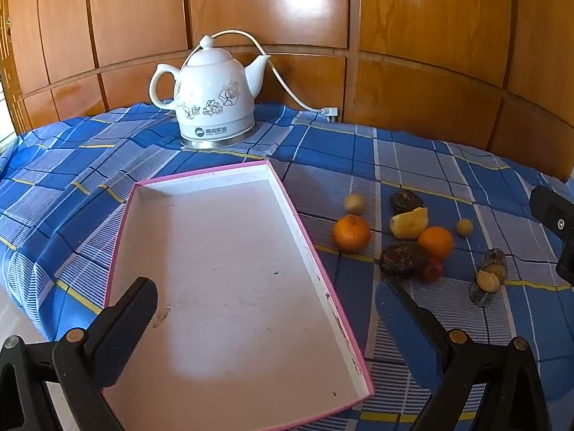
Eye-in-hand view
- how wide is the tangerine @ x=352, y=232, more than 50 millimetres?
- Nope
